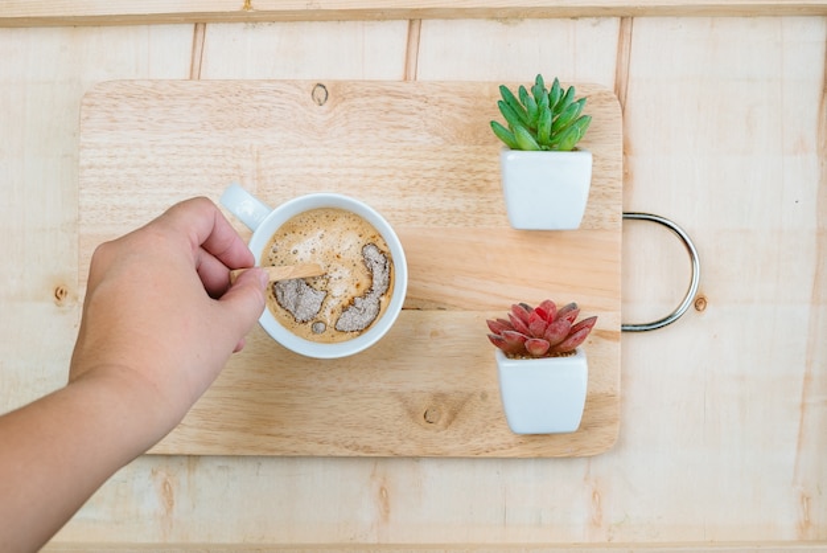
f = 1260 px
* **the white ceramic mug z distance from camera:** 71.4 cm
* **the white ceramic planter at (543, 392) camera distance:** 70.6 cm
* **required jaw opening for the white ceramic mug:** 8.9 cm
* **longest side of the wooden plank at (428, 228):** 34.9 cm
* **estimated width of the wooden spoon:** 0.8 cm
* **estimated width of the white ceramic planter at (543, 392):** 4.8 cm
